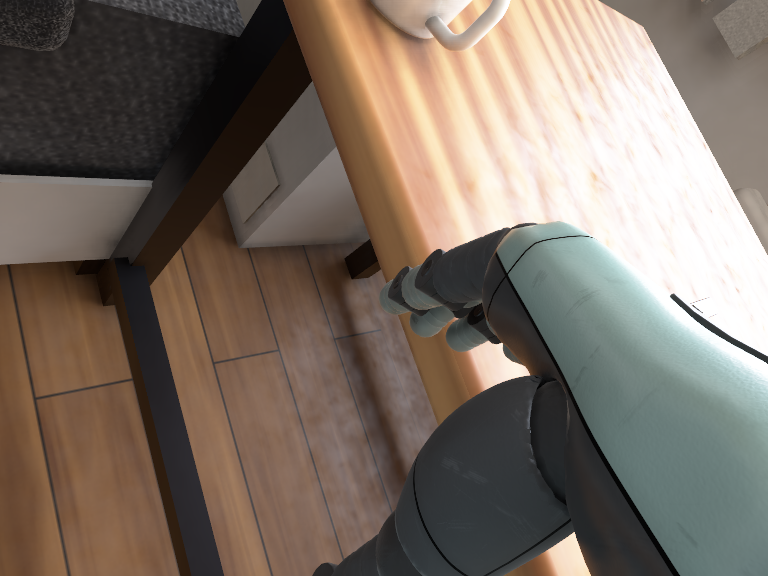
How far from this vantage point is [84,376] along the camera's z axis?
2.819ft

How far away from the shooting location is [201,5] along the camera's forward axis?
0.553 m

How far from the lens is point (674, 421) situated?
7.4 centimetres

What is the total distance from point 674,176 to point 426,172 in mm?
457

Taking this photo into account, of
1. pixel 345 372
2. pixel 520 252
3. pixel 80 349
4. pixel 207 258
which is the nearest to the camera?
pixel 520 252

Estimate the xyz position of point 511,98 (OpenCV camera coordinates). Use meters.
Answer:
(0.107, -0.160, 0.463)

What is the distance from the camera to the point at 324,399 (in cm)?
111.4

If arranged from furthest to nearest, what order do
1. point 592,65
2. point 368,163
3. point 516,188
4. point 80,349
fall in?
point 80,349
point 592,65
point 516,188
point 368,163

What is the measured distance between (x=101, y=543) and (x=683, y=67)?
2589mm

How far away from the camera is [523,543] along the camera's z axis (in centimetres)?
9.7

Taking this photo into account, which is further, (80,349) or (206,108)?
(80,349)

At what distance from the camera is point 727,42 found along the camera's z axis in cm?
202.6

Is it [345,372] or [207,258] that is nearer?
[207,258]

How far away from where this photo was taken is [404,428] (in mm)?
1212

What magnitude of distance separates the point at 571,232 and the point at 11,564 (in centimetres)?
87.6

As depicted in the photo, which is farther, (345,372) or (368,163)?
(345,372)

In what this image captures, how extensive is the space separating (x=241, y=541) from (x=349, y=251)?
0.674 metres

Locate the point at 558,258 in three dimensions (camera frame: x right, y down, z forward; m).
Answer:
(0.037, -0.006, 0.117)

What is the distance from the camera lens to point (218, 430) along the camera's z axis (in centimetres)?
95.5

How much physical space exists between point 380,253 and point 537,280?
0.219 meters

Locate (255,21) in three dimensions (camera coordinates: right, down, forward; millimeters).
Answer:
(-120, -248, 512)

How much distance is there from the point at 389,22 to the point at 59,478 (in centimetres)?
76.8

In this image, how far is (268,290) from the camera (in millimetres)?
1136
